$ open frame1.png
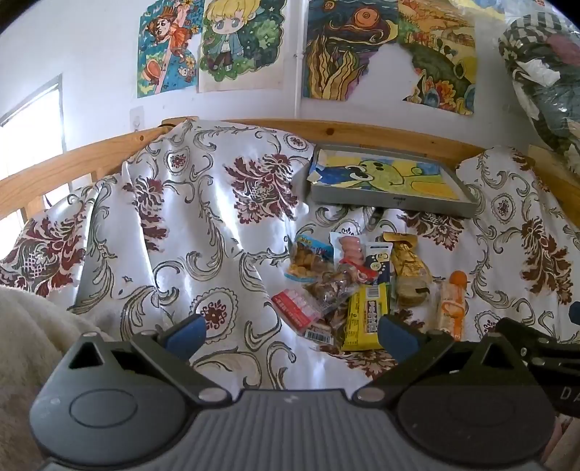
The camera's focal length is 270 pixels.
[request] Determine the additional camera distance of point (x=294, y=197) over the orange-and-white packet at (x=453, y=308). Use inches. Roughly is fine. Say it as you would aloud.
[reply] Nine inches
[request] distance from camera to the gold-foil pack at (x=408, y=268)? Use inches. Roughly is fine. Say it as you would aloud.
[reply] Sixteen inches
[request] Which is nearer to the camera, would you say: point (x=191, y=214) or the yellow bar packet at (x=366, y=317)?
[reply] The yellow bar packet at (x=366, y=317)
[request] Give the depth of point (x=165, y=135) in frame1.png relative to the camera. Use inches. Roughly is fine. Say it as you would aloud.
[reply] Twenty-one inches
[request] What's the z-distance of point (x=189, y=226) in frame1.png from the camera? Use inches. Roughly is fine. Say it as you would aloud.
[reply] Sixteen inches
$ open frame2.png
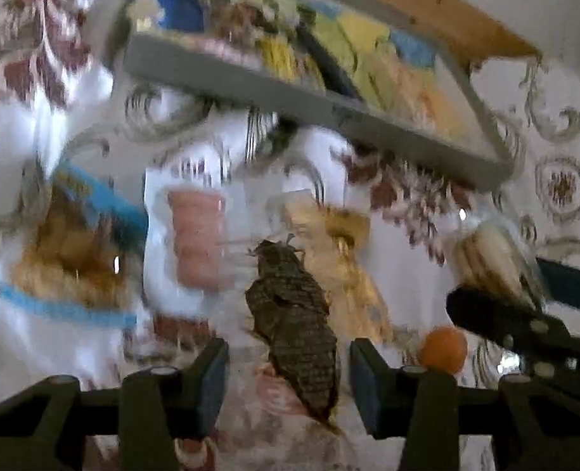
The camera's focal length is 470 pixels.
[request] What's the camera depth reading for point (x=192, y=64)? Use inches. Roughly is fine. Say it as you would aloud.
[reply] Twelve inches
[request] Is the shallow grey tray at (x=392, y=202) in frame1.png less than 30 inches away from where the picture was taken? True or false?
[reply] True
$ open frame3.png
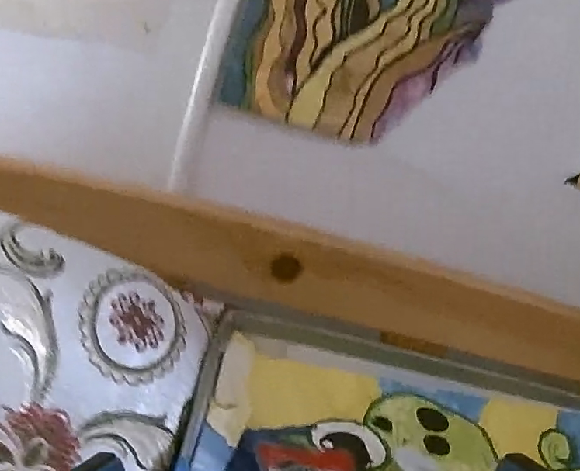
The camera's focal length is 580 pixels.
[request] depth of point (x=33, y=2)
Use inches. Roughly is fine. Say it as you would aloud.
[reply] Sixteen inches
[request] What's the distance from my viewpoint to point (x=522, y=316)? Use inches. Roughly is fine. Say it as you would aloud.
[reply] Sixteen inches
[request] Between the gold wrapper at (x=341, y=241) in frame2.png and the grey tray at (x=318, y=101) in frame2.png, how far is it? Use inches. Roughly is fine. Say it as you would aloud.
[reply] Four inches
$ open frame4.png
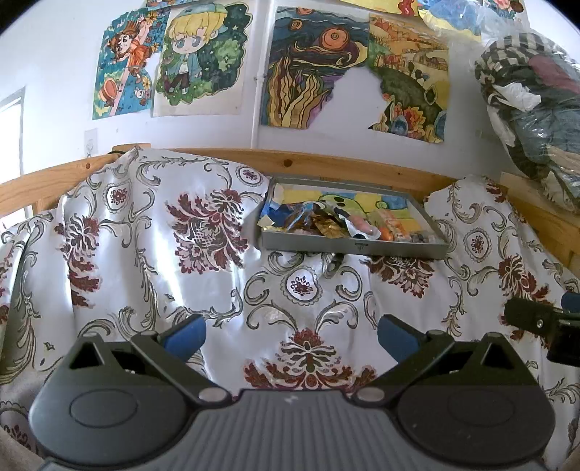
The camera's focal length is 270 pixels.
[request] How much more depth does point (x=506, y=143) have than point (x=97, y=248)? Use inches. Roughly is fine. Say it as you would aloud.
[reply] Seven inches
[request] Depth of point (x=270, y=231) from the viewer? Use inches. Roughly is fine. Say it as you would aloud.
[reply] Seventeen inches
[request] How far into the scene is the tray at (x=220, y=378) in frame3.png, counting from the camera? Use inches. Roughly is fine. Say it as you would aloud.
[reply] Fourteen inches
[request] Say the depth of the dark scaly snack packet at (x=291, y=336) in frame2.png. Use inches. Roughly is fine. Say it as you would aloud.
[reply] Six inches
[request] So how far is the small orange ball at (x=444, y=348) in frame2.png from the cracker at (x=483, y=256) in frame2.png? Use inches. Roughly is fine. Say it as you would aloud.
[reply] Five inches
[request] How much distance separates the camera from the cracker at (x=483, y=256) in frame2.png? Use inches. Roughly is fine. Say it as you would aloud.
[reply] Seven inches
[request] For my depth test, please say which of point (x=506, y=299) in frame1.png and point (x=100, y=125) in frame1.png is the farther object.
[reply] Point (x=100, y=125) in frame1.png
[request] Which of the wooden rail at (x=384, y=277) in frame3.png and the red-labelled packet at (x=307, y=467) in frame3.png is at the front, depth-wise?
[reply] The red-labelled packet
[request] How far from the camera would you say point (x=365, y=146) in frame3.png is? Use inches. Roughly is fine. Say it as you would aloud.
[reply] Seventeen inches
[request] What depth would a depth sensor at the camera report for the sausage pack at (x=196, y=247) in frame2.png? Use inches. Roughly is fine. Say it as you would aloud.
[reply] Ten inches
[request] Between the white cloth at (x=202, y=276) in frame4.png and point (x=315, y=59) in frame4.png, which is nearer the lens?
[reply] The white cloth at (x=202, y=276) in frame4.png
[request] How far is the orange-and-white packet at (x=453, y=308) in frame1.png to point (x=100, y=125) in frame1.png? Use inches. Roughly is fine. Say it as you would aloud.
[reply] Forty-six inches
